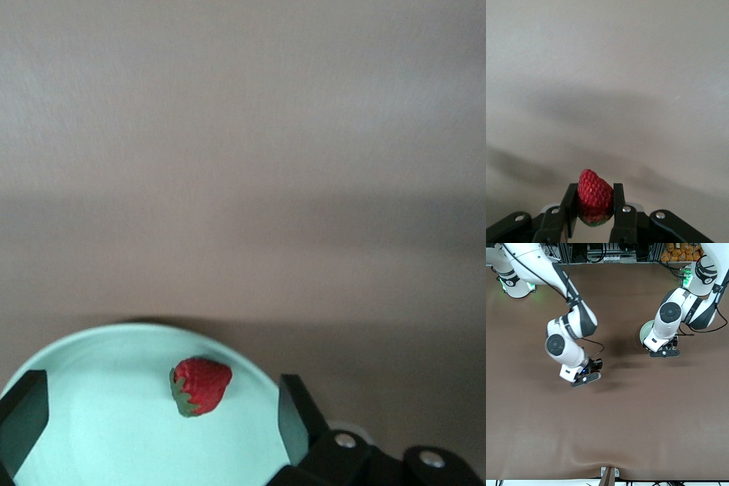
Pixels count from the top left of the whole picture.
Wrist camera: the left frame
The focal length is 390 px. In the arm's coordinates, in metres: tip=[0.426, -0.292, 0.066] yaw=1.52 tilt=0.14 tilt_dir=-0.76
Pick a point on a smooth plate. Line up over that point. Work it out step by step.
Smooth plate: at (95, 426)
Going straight down, the gripper lands at: (180, 336)
Error right in the image ≈ -0.058 m
Error up in the image ≈ -0.071 m
Image right, in the arm's axes = (cos(yaw), sin(yaw)) = (cos(1.52), sin(1.52)) = (0.051, 0.999)
Image up, in the arm's axes = (-sin(yaw), cos(yaw)) = (-0.999, 0.051)
Move = error right * image right + error up * image up = -0.058 * (0.051, 0.999) + (-0.071) * (-0.999, 0.051) = (0.068, -0.062) m
Target = tip + move = (0.426, -0.292) + (0.068, -0.062) = (0.494, -0.354) m
Distance to move = sqrt(0.068^2 + (-0.062)^2) = 0.092 m
Lined up already (within 0.02 m)? 0.092 >= 0.02, so no
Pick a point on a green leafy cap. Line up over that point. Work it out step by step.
Green leafy cap: at (182, 401)
Going straight down, the gripper lands at: (180, 336)
Error right in the image ≈ 0.004 m
Error up in the image ≈ -0.030 m
Image right, in the arm's axes = (cos(yaw), sin(yaw)) = (cos(1.52), sin(1.52)) = (0.051, 0.999)
Image up, in the arm's axes = (-sin(yaw), cos(yaw)) = (-0.999, 0.051)
Move = error right * image right + error up * image up = 0.004 * (0.051, 0.999) + (-0.030) * (-0.999, 0.051) = (0.030, 0.002) m
Target = tip + move = (0.426, -0.292) + (0.030, 0.002) = (0.456, -0.290) m
Distance to move = sqrt(0.030^2 + 0.002^2) = 0.030 m
Lined up already (within 0.02 m)? 0.030 >= 0.02, so no
